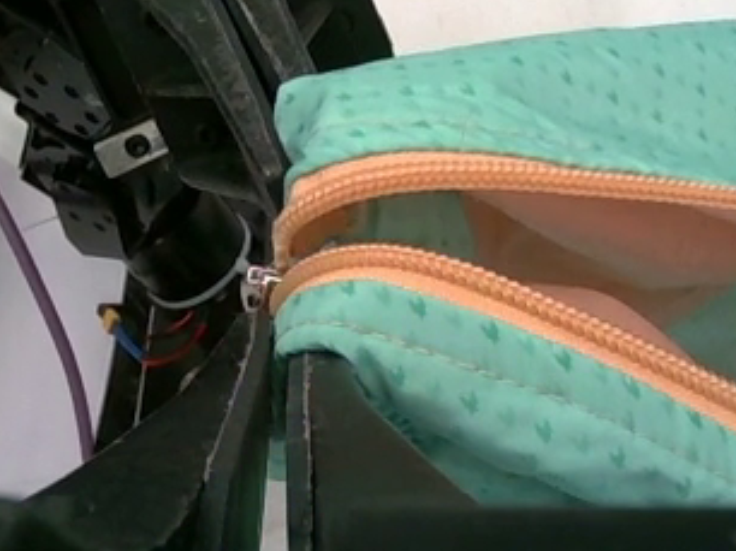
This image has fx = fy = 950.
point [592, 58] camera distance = 17 cm
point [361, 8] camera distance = 23 cm
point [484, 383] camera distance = 13 cm
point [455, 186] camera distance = 15 cm
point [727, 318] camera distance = 22 cm
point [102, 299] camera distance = 56 cm
